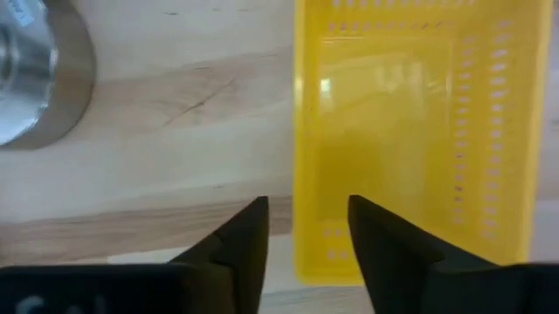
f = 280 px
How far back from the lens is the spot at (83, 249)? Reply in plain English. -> From the lens, the spot at (83, 249) is about 227 millimetres away.
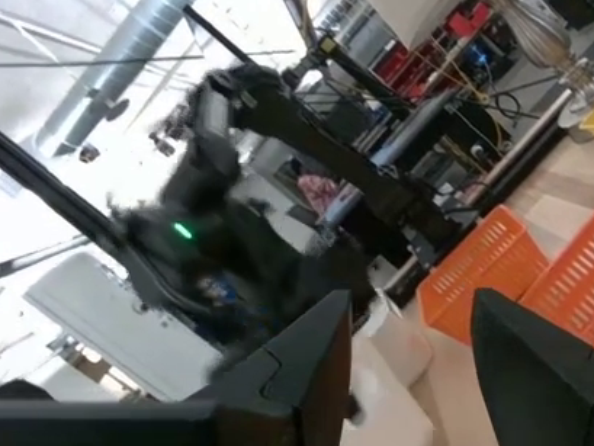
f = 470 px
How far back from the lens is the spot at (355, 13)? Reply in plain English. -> From the lens, the spot at (355, 13) is about 3594 millimetres away.
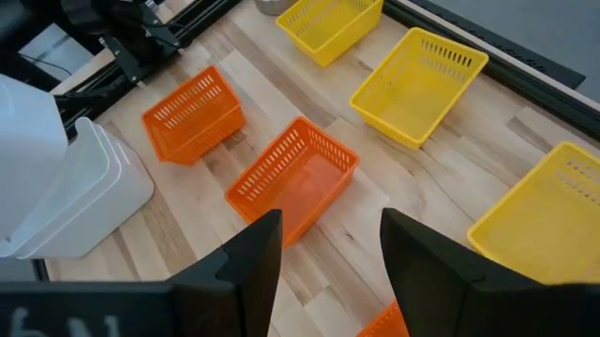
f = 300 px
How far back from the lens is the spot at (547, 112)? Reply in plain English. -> From the lens, the spot at (547, 112) is about 395 millimetres away.
